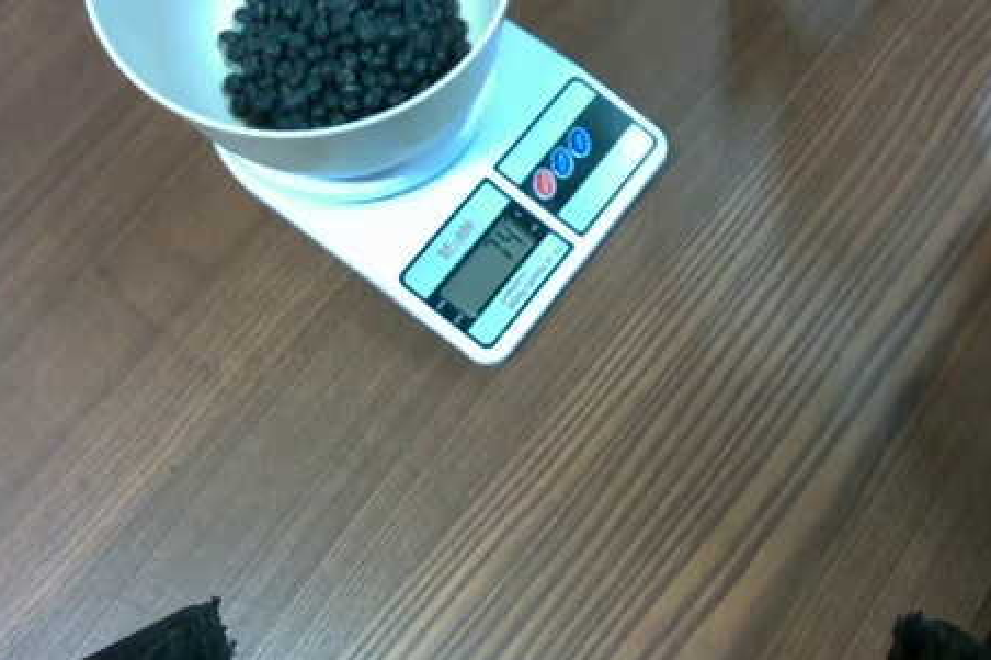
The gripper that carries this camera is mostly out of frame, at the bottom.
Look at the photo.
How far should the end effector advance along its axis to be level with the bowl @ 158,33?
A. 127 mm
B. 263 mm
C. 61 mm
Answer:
B
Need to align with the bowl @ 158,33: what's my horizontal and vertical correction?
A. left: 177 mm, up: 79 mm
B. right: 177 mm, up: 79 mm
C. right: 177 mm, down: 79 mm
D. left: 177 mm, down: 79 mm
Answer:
A
